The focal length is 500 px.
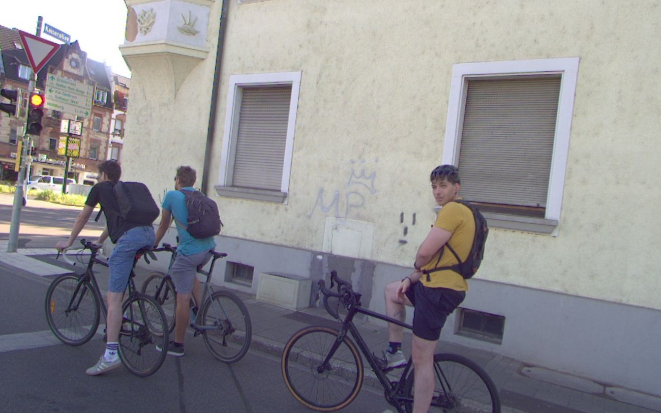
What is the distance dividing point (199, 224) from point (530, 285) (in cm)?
408

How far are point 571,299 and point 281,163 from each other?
4747 mm

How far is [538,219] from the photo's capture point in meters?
6.12

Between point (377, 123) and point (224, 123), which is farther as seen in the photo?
point (224, 123)

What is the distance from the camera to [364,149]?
750 cm

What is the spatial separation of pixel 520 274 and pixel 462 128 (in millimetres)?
2028

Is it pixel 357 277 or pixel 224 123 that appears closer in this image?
pixel 357 277

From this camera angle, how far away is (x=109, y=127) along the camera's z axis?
216 feet

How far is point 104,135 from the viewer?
65.2m

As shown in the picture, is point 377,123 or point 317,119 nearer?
point 377,123

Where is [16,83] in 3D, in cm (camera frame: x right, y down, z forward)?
(-3487, -1315, 5497)

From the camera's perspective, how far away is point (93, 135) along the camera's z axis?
63822 mm

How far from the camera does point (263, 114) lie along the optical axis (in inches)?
343

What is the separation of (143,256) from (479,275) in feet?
9.27

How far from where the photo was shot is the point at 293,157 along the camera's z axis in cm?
812

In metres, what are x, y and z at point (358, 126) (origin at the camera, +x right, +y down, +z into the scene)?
(0.41, -1.15, 7.58)

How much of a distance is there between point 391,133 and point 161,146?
4.82 metres

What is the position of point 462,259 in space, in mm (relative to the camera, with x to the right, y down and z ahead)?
(912, 351, 3497)

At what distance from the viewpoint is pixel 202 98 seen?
30.3ft

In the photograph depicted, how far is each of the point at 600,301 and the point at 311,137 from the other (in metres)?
4.54

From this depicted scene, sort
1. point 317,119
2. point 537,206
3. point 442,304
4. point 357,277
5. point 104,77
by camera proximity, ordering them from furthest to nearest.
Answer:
point 104,77 → point 317,119 → point 357,277 → point 537,206 → point 442,304

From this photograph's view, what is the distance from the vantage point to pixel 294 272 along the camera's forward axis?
25.9 feet

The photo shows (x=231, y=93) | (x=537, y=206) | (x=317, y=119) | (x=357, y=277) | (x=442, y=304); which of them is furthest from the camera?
(x=231, y=93)
